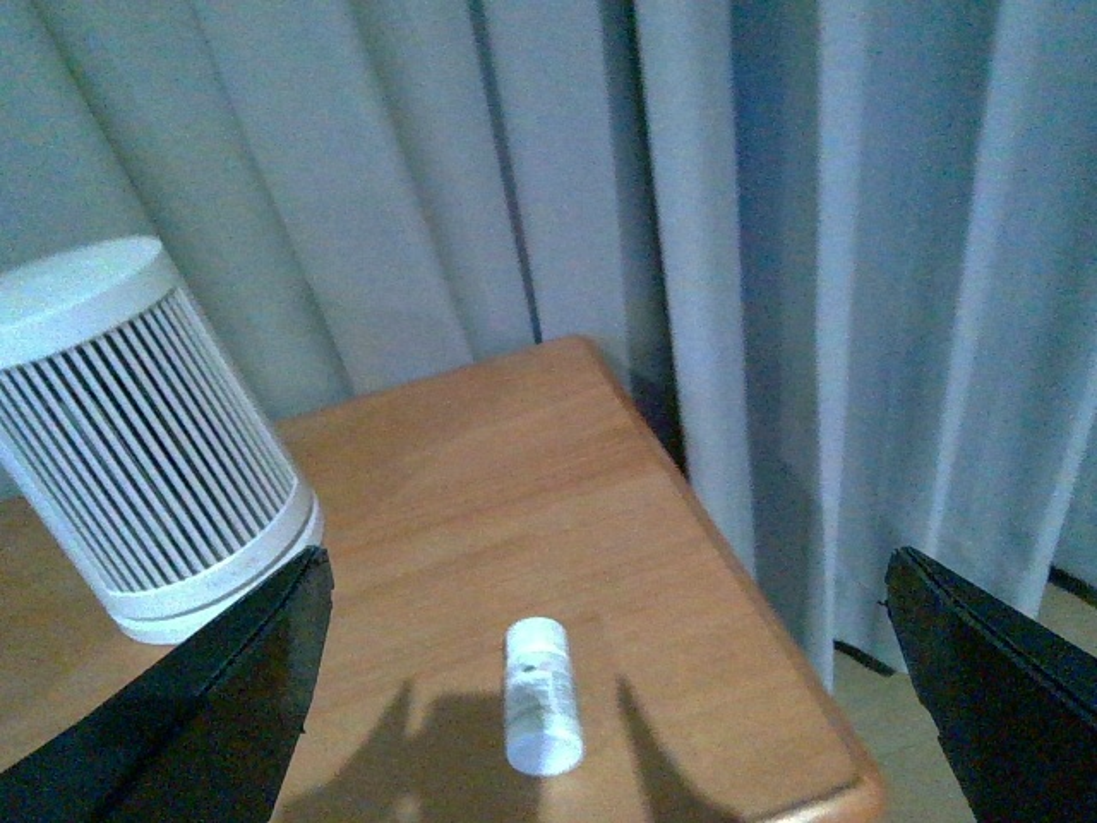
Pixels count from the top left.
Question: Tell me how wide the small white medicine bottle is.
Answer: 2.8 centimetres

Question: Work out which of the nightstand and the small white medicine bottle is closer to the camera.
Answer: the small white medicine bottle

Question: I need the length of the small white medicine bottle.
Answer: 6.4 centimetres

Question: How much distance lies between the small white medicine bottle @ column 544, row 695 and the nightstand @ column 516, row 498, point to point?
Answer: 15.5 centimetres

